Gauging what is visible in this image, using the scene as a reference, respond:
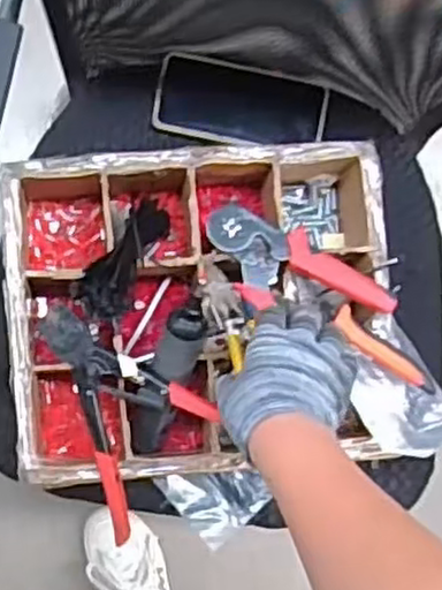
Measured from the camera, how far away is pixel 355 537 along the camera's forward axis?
423 millimetres

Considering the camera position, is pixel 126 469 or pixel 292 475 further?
pixel 126 469

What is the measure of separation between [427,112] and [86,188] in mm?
341

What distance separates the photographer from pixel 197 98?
803mm

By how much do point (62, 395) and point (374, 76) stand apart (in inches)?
16.29

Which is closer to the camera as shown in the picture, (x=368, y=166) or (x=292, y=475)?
(x=292, y=475)

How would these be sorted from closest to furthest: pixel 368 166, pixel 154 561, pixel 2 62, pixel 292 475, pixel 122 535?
pixel 292 475, pixel 2 62, pixel 122 535, pixel 368 166, pixel 154 561

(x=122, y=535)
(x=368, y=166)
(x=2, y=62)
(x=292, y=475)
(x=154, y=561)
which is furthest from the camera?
(x=154, y=561)

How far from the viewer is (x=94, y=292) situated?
2.059ft

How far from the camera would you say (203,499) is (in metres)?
0.777

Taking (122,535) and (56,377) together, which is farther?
(56,377)

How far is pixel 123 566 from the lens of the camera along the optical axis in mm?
1096

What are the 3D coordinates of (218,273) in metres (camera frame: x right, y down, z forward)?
(-0.003, -0.018, 0.700)

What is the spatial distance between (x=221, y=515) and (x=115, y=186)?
1.078 feet

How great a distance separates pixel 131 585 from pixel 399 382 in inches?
22.07

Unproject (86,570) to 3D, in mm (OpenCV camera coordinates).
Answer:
(-185, 380, 1099)

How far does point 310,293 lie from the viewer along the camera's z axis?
28.27 inches

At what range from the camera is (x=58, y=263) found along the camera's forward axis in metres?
0.756

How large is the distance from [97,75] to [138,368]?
33.2 cm

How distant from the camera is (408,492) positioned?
81.3 cm

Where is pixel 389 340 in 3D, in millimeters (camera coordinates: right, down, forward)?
(144, 40, 716)

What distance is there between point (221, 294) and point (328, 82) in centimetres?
26.9

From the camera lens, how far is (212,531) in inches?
30.51
